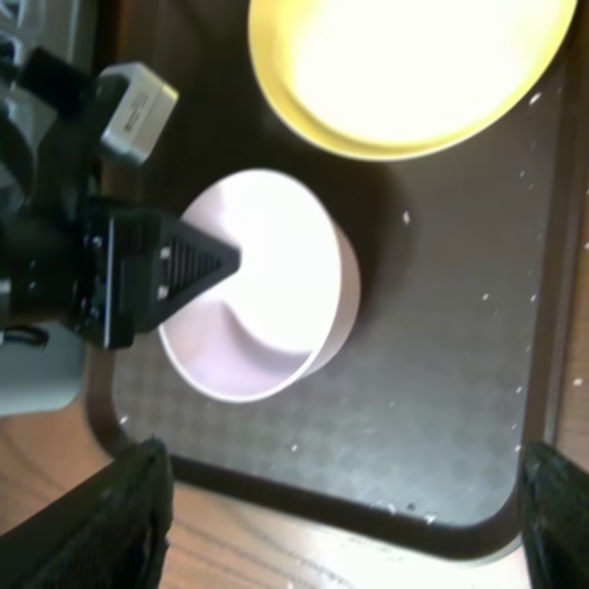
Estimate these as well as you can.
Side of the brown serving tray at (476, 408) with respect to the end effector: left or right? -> right
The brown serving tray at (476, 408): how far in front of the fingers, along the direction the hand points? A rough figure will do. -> 6 inches
